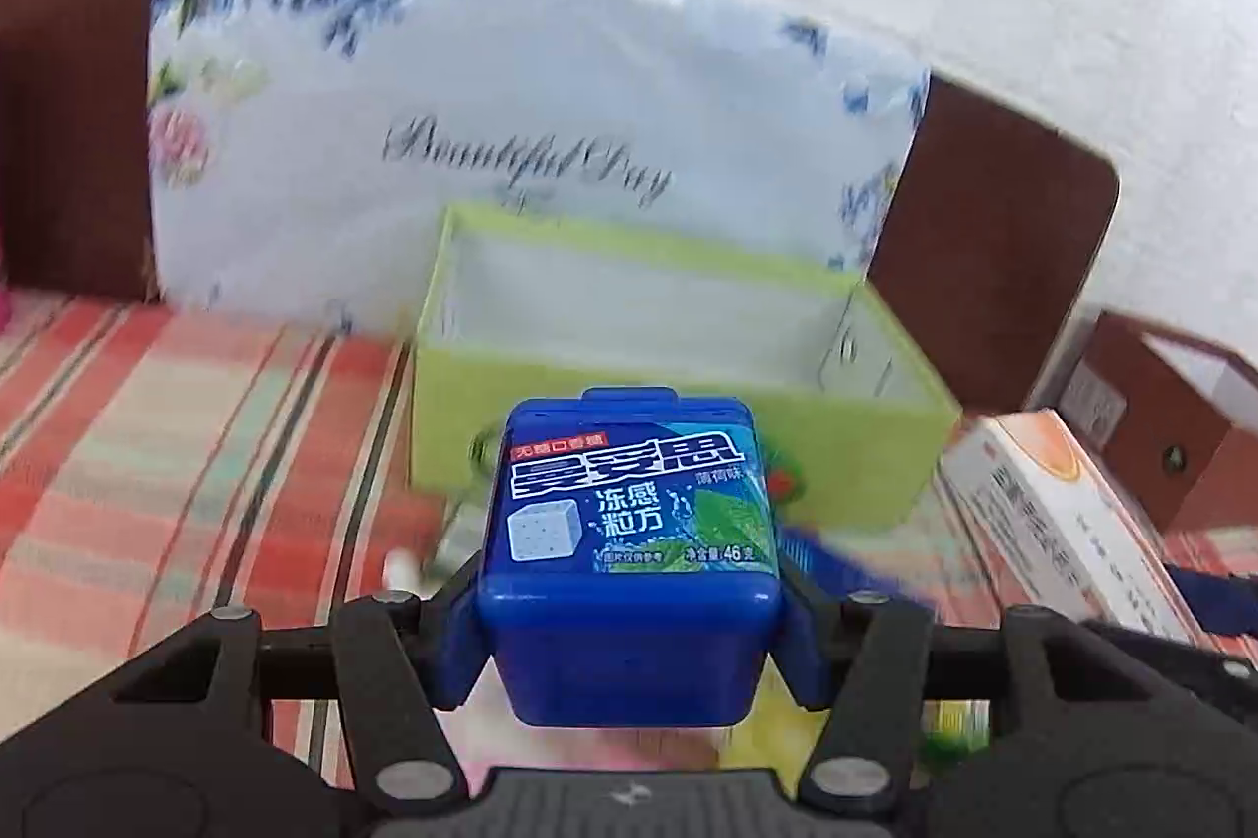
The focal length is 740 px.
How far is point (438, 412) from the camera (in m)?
0.320
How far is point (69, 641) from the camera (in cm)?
22.2
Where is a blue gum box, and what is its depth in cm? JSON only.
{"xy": [637, 538], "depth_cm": 11.9}
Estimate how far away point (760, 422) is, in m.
0.342
